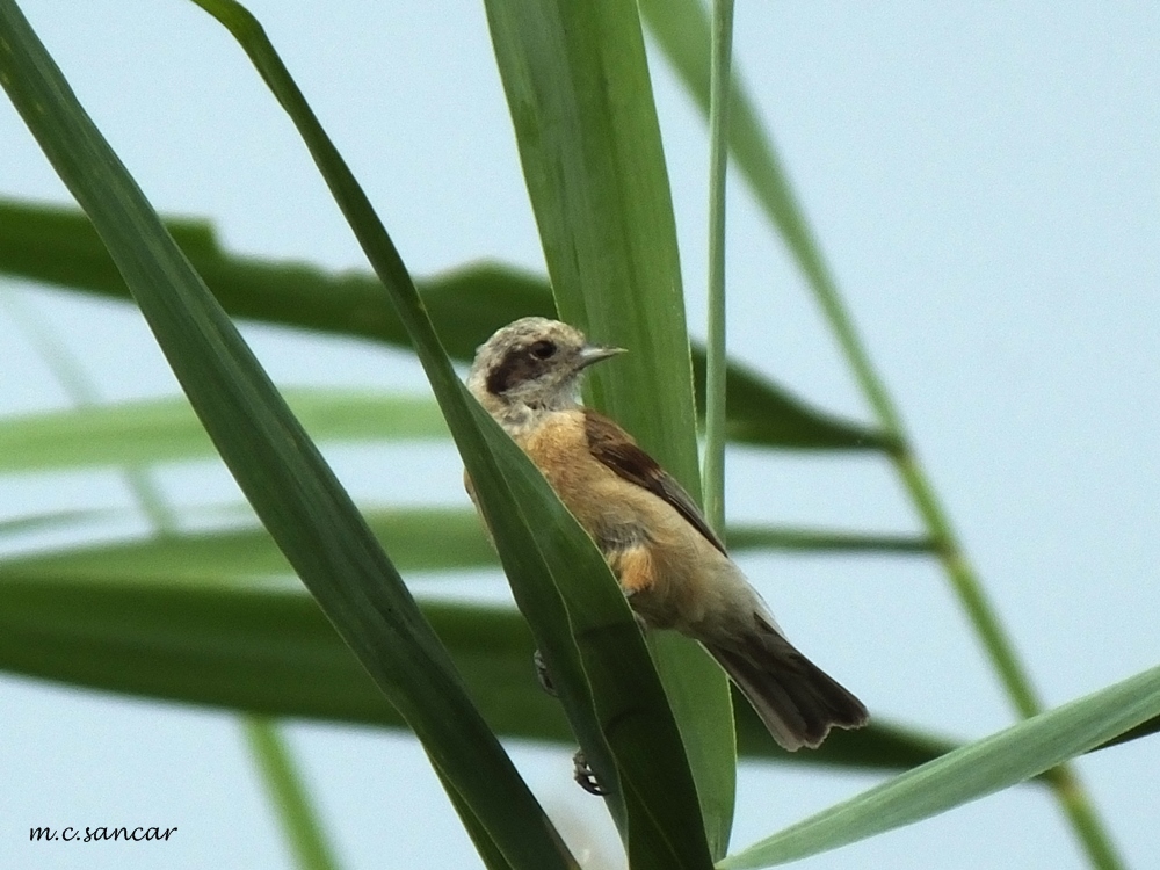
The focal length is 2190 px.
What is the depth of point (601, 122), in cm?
31.0
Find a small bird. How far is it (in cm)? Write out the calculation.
Pixel: (649, 526)
Edge pixels: (492, 338), (823, 738)
Span in pixels = √((823 - 492)² + (738 - 338)²) = 519 px
True span ≈ 10.0 cm
Distance from the camera = focal length · true span / span in pixels = 2190 · 10.0 / 519 = 42.2 cm
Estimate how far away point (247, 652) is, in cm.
29.7
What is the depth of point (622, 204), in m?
0.31
